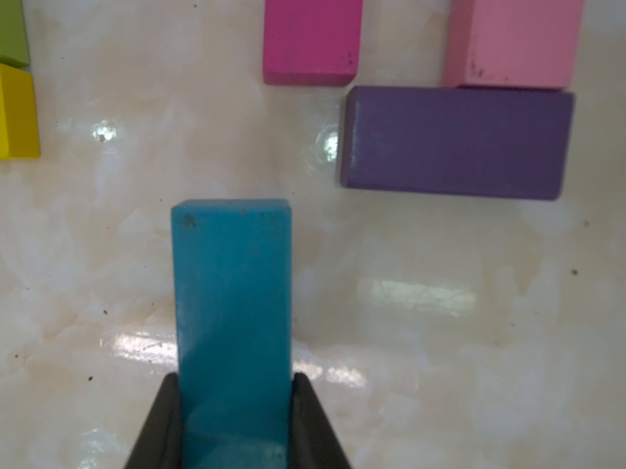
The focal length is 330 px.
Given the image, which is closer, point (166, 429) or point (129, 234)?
point (166, 429)

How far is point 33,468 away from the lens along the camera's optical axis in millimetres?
130

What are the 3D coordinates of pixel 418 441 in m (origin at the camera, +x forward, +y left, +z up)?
(0.141, -0.037, -0.072)

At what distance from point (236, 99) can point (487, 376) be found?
0.131m

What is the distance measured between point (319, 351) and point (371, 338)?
0.020 metres

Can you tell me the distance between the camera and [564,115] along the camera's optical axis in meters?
0.112

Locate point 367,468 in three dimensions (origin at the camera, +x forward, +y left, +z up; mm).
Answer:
(141, -19, -83)

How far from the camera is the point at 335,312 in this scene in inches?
5.15

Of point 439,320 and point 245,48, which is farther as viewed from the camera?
point 439,320

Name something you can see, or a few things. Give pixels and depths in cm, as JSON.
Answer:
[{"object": "magenta block", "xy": [312, 5], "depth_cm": 10.0}, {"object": "pink block", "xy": [515, 5], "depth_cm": 10.6}, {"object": "purple block", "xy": [453, 144], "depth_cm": 11.1}, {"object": "teal block", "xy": [235, 283], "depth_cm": 7.5}]

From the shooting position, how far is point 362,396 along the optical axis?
0.137m

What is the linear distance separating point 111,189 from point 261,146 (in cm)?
6.0

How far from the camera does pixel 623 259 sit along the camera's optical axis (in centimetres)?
13.7

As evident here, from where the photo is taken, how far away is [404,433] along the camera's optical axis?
0.459ft

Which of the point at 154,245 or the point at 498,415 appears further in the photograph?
the point at 498,415

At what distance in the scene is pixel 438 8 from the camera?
119 millimetres

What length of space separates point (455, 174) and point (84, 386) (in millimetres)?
158

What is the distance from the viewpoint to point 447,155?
0.364ft
